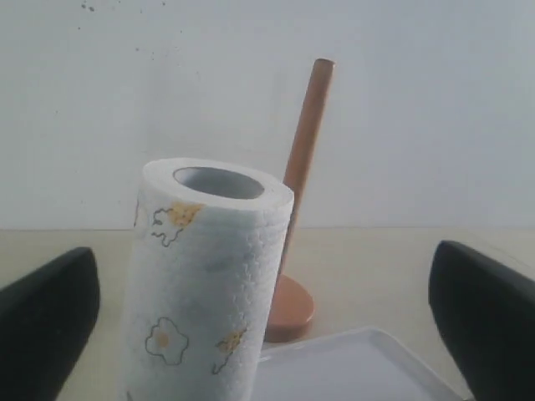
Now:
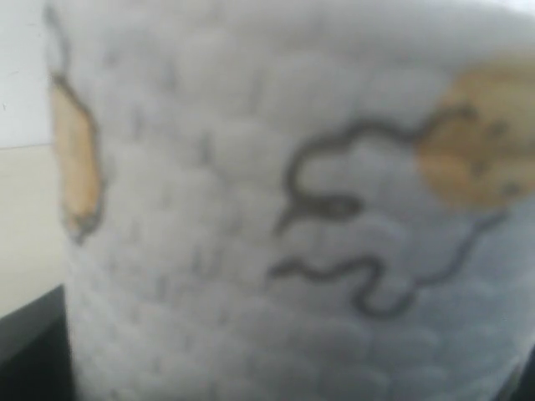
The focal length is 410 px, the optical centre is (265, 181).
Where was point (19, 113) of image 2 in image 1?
[130, 207]
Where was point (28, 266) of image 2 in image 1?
[114, 304]
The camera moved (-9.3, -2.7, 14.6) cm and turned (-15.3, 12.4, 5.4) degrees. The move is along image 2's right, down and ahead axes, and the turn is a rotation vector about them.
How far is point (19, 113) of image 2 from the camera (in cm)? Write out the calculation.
Match in image 1: (130, 207)
Lens distortion: small
Without the rotation = (130, 207) rotated by (15.3, -12.4, -5.4) degrees = (17, 112)
Parallax in x = 17 - 19 = -2 px, too small to triangulate
Depth by eye ≈ 43.8 cm
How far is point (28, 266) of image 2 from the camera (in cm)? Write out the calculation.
Match in image 1: (114, 304)
Lens distortion: small
Without the rotation = (114, 304) rotated by (15.3, -12.4, -5.4) degrees = (22, 216)
Parallax in y = 216 - 266 = -50 px
Pixels from centre = 216 - 181 = 35 px
Depth = (focal length × move down - pixels from centre × move ahead) / parallax = (410 × (-2.7) - 35 × 14.6) / (-50) = (-1107 - 511) / (-50) = -1618 / (-50) = 32.4 cm
